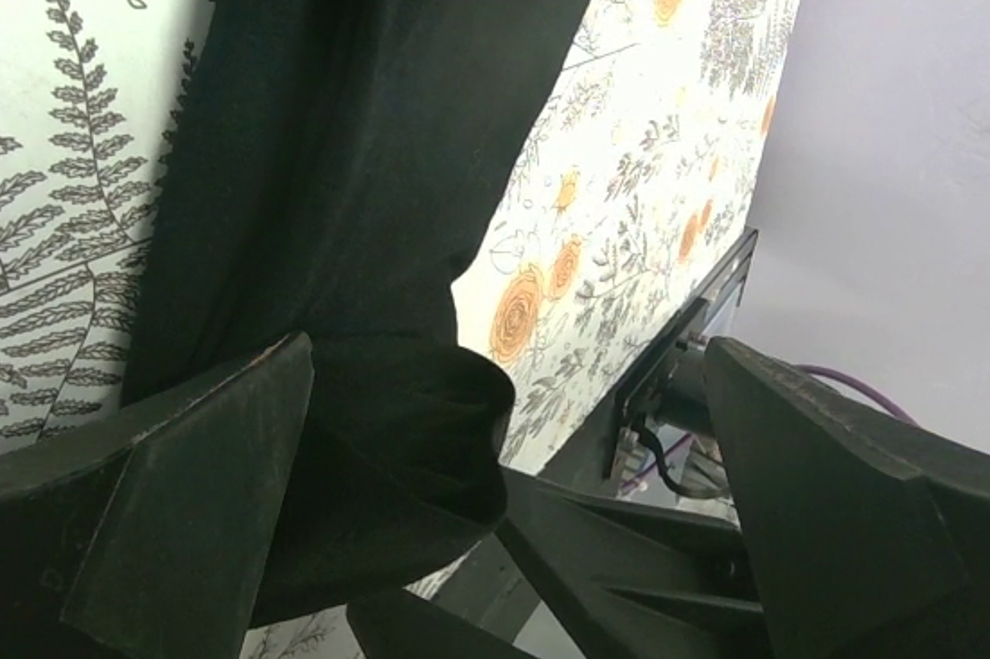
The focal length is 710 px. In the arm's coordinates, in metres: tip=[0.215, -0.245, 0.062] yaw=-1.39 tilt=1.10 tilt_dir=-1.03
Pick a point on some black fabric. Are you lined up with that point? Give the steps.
Black fabric: pixel (394, 22)
Where the gripper would land if lowered vertically: (364, 302)
Offset right in the image ≈ 0.011 m
Offset up in the image ≈ 0.062 m
Image right, in the arm's axes = (cos(yaw), sin(yaw)) = (cos(-1.39), sin(-1.39)) = (0.180, -0.984)
Image up, in the arm's axes = (-sin(yaw), cos(yaw)) = (0.984, 0.180)
Move = offset right × image right + offset up × image up = 0.011 × (0.180, -0.984) + 0.062 × (0.984, 0.180) = (0.063, 0.000) m
Goal = tip + move = (0.215, -0.245) + (0.063, 0.000) = (0.278, -0.245) m
Distance to move = √(0.063² + 0.000²) = 0.063 m
Lined up (within 0.02 m)? 0.063 ≥ 0.02, so no
